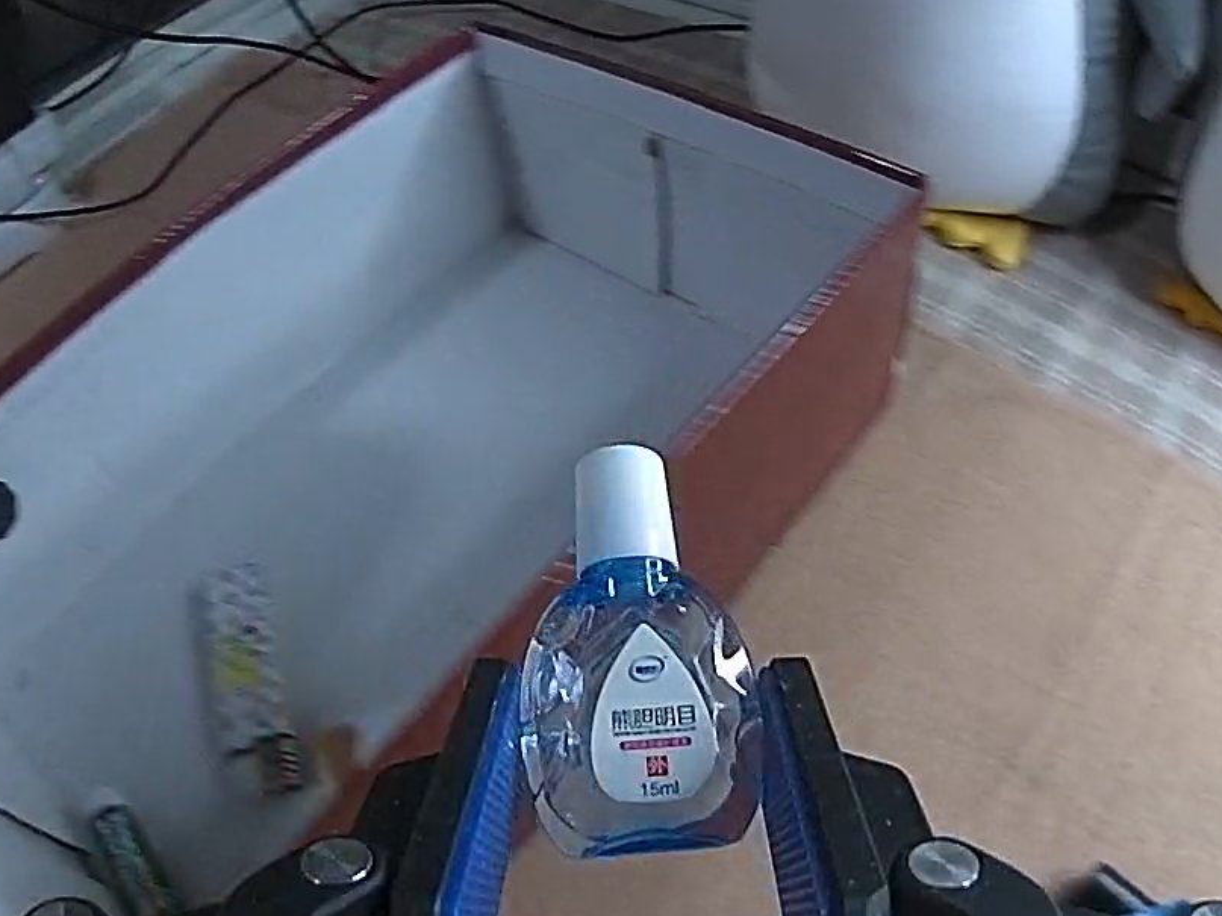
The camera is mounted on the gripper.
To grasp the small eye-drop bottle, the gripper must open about 0.027 m.
